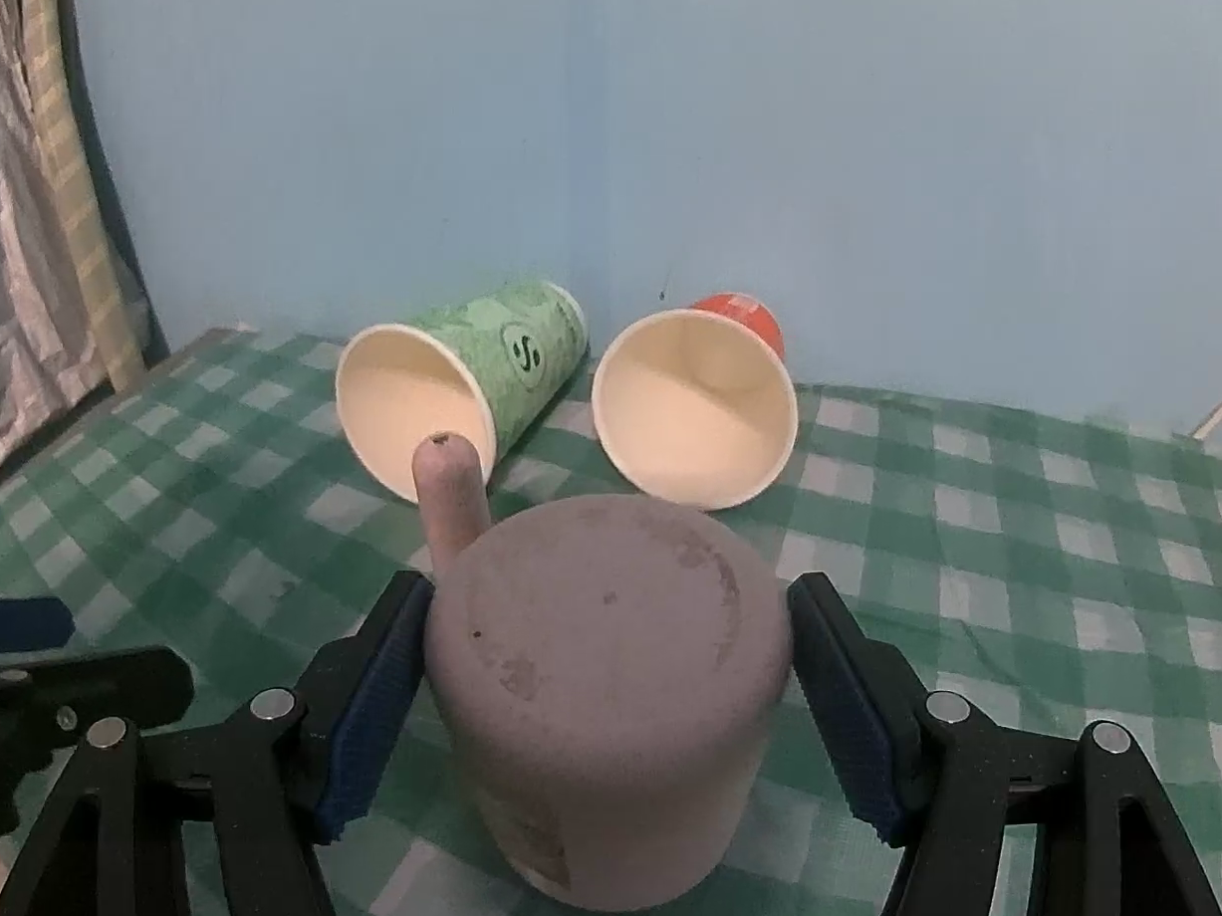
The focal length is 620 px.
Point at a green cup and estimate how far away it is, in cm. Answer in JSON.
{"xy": [476, 380], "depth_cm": 23.3}
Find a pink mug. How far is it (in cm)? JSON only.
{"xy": [606, 699], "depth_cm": 8.7}
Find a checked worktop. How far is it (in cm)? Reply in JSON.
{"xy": [1034, 540], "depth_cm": 23.4}
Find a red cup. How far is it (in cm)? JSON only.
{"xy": [695, 400], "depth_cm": 28.6}
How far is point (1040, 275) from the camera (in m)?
0.27
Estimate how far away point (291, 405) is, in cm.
34.9
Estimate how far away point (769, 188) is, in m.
0.30
